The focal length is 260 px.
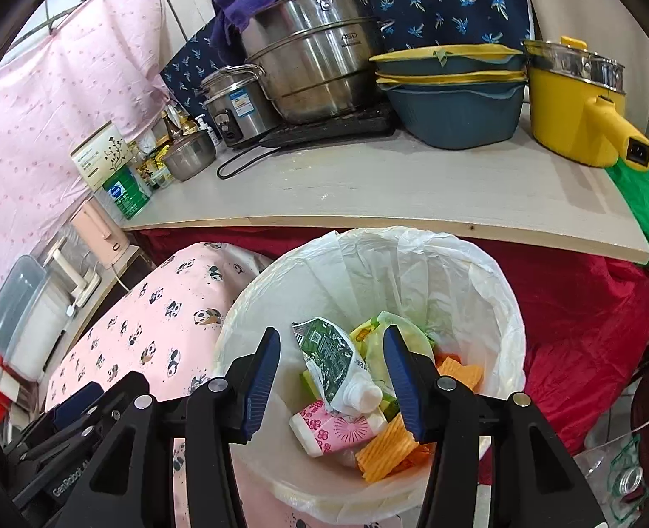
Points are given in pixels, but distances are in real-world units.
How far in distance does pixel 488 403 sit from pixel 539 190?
0.25m

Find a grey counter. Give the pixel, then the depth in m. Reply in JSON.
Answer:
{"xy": [372, 187], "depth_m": 0.300}

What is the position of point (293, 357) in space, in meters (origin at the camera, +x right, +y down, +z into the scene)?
(-0.038, 0.114, 0.309)

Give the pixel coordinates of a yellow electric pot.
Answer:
[576, 106]

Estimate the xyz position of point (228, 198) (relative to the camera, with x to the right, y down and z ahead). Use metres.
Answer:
(-0.172, -0.118, 0.443)

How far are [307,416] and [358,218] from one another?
0.22m

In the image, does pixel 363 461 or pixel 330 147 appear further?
pixel 330 147

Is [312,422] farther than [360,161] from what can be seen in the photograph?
No

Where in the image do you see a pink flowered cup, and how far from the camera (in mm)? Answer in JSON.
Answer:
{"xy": [334, 427], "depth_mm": 230}

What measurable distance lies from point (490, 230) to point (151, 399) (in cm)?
25.3

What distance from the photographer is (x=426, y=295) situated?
0.26 metres

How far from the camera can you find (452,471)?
0.04 metres

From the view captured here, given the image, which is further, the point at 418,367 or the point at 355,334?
the point at 355,334

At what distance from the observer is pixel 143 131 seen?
91.9cm

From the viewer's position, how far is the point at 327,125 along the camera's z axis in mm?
423

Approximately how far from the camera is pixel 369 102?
0.43m

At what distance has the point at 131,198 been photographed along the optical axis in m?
0.76

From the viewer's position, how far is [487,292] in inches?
6.56

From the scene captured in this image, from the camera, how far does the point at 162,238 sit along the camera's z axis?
0.74 m

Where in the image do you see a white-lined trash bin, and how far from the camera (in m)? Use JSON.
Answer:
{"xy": [491, 281], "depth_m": 0.165}

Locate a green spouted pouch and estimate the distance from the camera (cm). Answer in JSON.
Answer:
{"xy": [330, 358], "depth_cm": 28.1}

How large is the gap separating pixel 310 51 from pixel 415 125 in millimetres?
225
